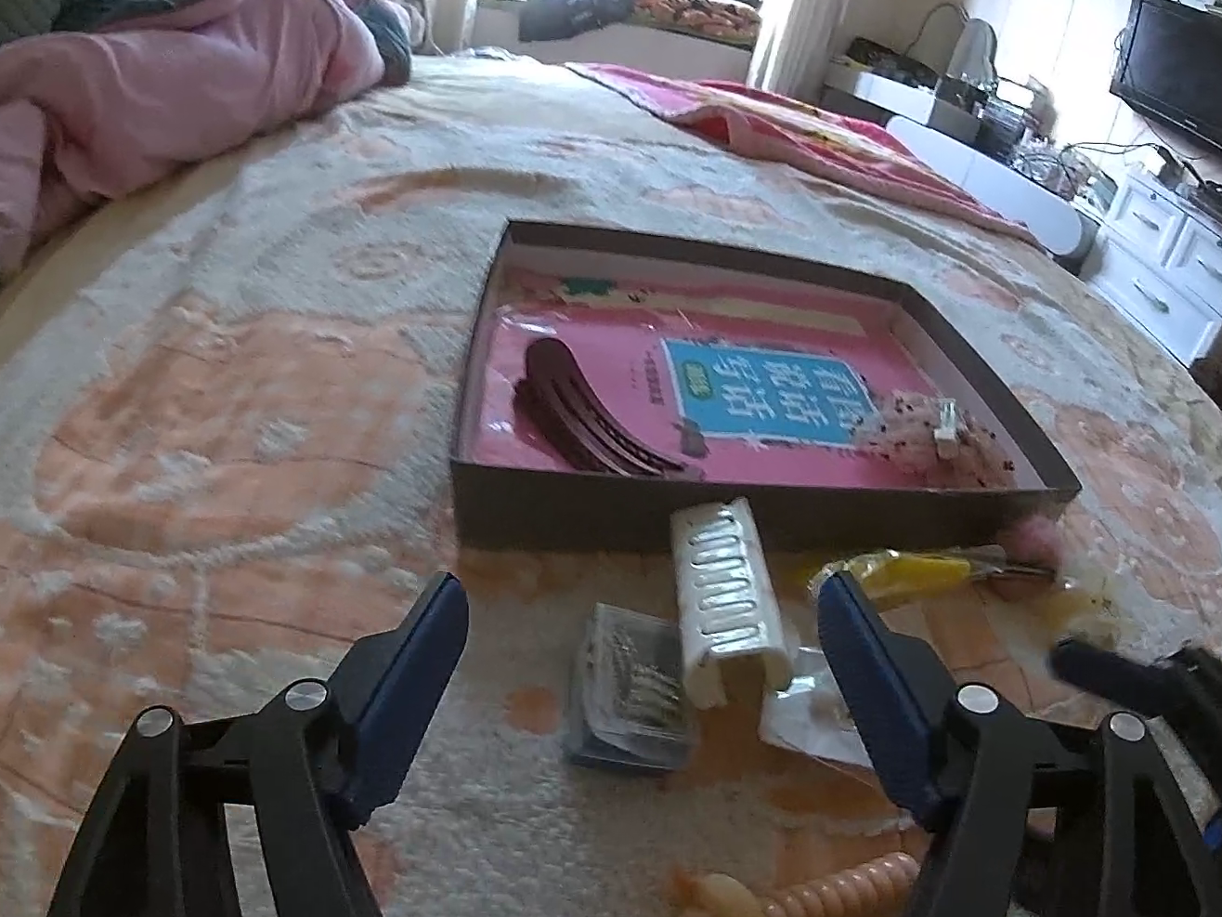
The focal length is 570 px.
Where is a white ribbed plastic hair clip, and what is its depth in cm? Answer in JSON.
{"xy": [729, 601], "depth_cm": 14.8}
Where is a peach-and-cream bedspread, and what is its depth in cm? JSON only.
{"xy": [176, 443], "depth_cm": 19.6}
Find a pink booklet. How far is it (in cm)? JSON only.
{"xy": [734, 406], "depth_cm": 28.3}
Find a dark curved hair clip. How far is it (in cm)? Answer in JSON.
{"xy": [590, 411], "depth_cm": 25.1}
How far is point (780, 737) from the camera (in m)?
0.141
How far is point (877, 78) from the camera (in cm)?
214.5
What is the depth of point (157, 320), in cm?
25.5
